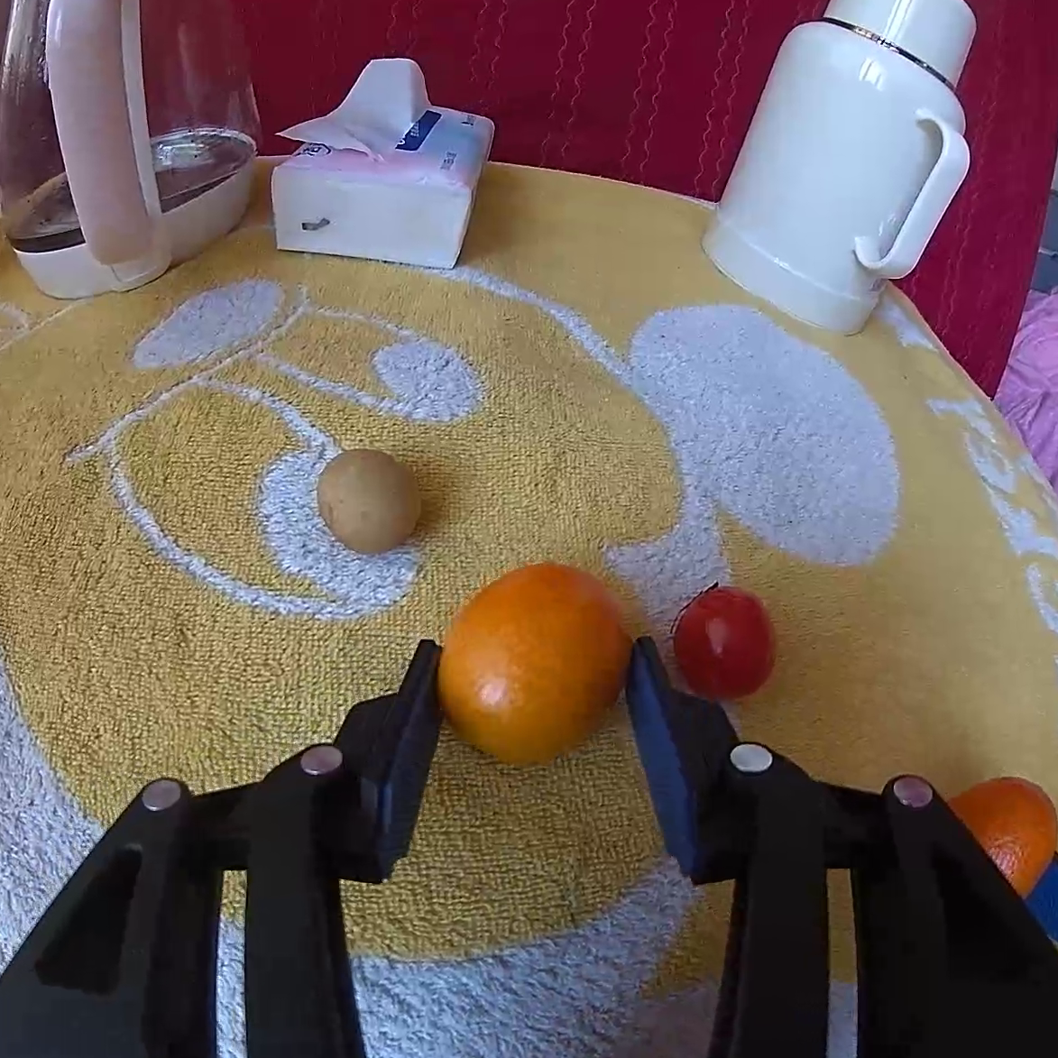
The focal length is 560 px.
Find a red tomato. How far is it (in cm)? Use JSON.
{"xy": [724, 643], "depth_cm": 12.6}
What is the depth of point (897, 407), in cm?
25.0
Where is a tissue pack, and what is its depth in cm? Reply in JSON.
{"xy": [380, 188], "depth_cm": 20.5}
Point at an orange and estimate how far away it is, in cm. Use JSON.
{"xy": [535, 661], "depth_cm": 10.2}
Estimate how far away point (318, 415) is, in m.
0.161
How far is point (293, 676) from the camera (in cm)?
11.9
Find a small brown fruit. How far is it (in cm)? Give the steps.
Position in the image: (368, 499)
Endpoints: (358, 448), (380, 553)
Size in pixels = sqrt((380 - 358)^2 + (553 - 448)^2) = 107 px
Physical size: about 2.7 cm
Depth = focal length * physical size / size in pixels = 560 * 2.7 / 107 = 14.1 cm
